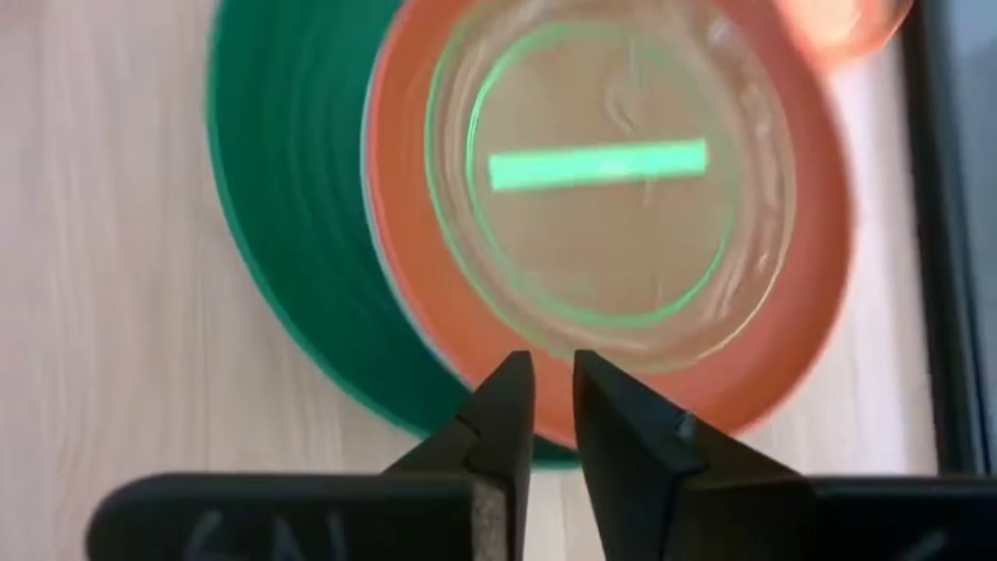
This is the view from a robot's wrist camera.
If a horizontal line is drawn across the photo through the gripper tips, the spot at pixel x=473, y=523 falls below it.
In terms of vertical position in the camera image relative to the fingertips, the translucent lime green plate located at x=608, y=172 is further up.
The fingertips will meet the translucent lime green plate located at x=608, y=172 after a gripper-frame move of 33 mm to the right, 26 mm up and 113 mm forward.
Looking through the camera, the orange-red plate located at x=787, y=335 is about 201 mm away.
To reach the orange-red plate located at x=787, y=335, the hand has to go right.
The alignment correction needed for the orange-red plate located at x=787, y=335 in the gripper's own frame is 104 mm to the right and 35 mm down.
